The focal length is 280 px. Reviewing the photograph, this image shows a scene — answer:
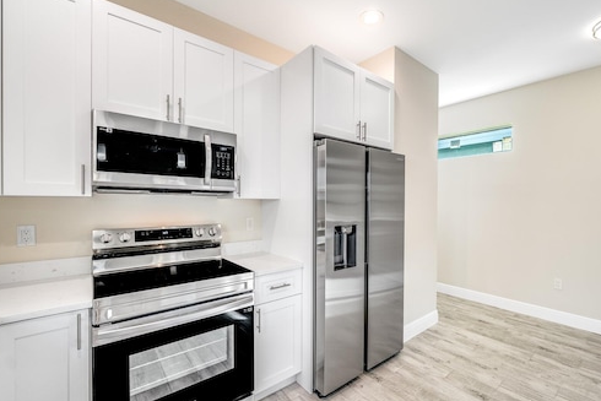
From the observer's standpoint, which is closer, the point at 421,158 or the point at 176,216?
the point at 176,216

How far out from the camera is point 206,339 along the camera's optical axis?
1.80 meters

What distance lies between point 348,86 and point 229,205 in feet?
4.71

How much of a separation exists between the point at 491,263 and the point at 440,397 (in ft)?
7.67

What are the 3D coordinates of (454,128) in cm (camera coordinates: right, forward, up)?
(238, 404, 111)

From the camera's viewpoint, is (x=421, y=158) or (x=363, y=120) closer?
(x=363, y=120)

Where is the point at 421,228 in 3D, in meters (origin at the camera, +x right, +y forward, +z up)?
(1.35, 2.98, -0.31)

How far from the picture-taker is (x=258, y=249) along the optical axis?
269 centimetres

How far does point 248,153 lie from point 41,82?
1.17 metres

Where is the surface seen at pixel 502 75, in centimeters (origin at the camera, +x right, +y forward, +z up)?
(241, 306, 149)

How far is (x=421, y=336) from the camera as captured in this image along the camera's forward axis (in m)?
2.90

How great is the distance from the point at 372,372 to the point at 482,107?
3.67 m

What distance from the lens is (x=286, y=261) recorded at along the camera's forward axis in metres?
2.27

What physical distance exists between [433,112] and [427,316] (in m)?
2.35

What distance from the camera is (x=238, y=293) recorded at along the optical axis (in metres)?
1.86

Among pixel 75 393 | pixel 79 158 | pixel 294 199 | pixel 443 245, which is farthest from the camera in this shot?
pixel 443 245

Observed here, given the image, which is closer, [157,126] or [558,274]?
[157,126]

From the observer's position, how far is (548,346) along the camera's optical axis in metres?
2.54

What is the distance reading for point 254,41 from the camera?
8.83 ft

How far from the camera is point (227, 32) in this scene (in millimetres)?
2551

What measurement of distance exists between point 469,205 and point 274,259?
3.09 m

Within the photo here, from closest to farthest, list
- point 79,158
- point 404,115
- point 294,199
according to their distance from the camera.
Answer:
point 79,158 < point 294,199 < point 404,115

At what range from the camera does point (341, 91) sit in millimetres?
2277
